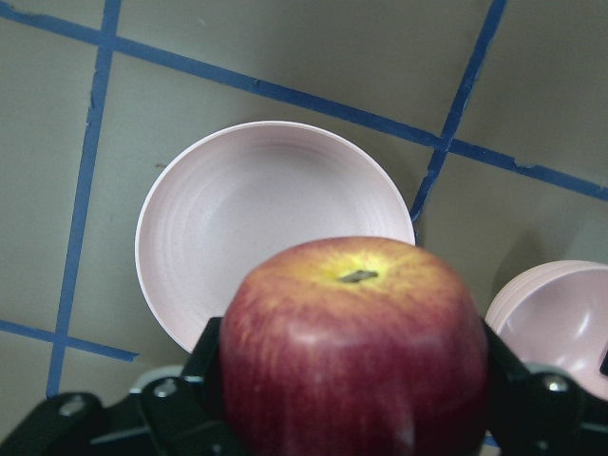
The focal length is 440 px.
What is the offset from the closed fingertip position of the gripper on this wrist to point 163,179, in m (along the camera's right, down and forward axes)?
(-0.108, -0.070, 0.131)

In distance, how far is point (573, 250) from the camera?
0.344 meters

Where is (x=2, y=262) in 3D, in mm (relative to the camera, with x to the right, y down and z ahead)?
(-236, 28, 337)

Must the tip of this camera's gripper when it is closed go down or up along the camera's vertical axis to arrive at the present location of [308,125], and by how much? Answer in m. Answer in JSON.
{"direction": "up", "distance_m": 0.103}

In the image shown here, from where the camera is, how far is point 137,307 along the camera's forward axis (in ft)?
1.151

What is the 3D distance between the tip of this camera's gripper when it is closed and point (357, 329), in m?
0.049

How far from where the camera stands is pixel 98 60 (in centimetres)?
29.4

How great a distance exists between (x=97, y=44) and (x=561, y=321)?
15.46 inches

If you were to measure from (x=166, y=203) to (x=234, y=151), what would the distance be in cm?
5.9

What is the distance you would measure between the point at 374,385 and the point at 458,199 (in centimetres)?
24.8

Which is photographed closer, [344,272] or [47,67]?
[344,272]

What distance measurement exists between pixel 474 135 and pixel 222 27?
7.34 inches

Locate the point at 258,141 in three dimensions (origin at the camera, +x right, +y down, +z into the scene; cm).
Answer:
(-3.5, -5.6, 29.4)

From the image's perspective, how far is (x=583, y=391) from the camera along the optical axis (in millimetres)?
101

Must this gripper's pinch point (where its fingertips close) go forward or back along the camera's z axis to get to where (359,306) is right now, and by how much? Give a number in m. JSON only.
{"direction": "back", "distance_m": 0.041}

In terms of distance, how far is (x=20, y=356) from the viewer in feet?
1.193

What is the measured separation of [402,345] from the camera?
4.35 inches

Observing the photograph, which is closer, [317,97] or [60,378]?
[317,97]

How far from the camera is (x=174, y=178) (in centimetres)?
29.6

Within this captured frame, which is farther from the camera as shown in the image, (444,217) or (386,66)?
(444,217)

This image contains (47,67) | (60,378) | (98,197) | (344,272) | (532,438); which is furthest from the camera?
(60,378)

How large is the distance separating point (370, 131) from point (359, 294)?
209mm

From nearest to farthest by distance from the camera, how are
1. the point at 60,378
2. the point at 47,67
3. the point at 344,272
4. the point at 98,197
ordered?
the point at 344,272 < the point at 47,67 < the point at 98,197 < the point at 60,378

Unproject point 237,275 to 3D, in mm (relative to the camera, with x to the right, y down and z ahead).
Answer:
(-56, 37, 335)

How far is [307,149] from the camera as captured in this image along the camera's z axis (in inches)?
11.77

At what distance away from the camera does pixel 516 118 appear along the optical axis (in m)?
0.310

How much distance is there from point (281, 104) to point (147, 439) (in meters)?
0.250
